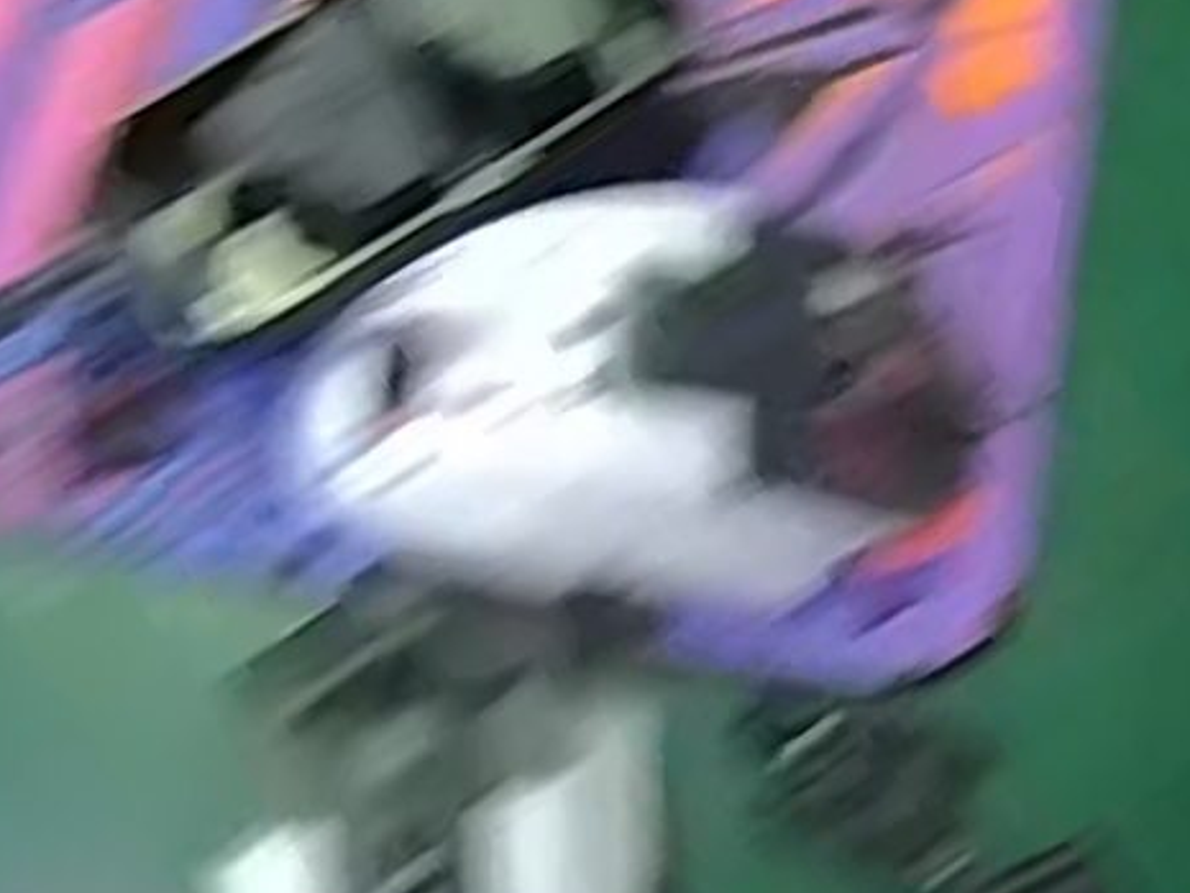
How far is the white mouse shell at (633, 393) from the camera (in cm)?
34.5
